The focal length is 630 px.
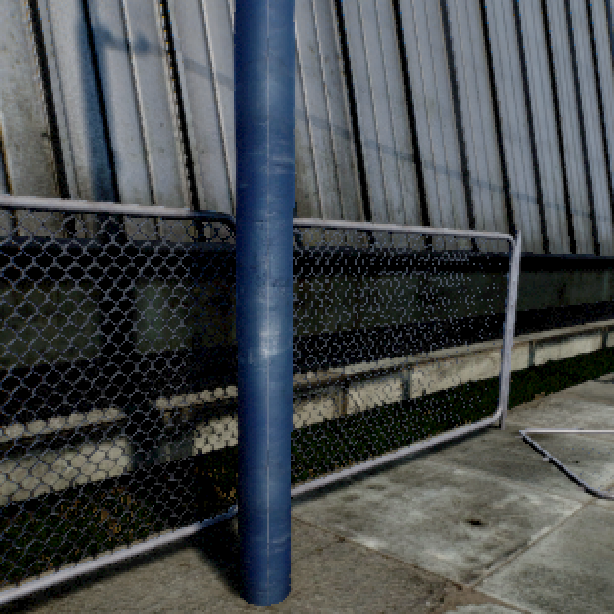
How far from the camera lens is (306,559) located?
3.93 meters

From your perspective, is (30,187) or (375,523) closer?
(375,523)

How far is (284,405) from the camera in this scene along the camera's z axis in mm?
3330

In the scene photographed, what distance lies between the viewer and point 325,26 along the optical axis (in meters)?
9.18

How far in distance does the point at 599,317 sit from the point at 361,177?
29.6ft

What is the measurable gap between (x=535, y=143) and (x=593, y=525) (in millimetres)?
10417

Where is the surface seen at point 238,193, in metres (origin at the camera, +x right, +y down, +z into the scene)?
(-0.33, -0.54, 3.27)

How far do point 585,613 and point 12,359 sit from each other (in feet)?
16.1

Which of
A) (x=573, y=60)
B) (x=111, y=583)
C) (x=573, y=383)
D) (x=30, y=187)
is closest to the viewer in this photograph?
(x=111, y=583)

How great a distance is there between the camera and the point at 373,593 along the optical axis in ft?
11.5

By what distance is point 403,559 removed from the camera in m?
3.93

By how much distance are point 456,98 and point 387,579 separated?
372 inches

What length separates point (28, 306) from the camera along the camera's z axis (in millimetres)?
5712

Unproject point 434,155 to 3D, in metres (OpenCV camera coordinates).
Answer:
(2.11, -2.38, 10.72)

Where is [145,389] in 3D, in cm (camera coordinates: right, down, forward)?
(-165, 88, 650)

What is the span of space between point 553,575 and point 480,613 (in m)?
0.72

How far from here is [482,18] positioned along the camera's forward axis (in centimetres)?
1256

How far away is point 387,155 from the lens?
9756mm

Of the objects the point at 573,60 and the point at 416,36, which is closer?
the point at 416,36

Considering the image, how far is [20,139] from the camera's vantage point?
5857mm

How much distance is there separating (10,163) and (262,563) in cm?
422

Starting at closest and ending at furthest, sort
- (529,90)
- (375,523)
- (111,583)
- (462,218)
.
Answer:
(111,583)
(375,523)
(462,218)
(529,90)

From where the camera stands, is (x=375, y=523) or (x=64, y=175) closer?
(x=375, y=523)
